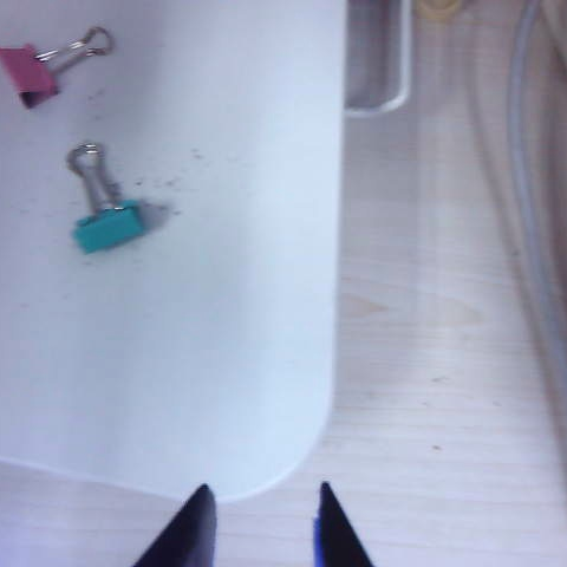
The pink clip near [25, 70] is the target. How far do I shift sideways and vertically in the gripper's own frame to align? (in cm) Left by 12.3 centimetres; up by 3.7 centimetres
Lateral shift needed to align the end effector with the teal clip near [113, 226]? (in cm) Left by 7.7 centimetres
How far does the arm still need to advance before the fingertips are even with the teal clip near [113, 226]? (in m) ~0.134 metres
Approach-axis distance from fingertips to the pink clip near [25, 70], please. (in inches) ~7.3 inches
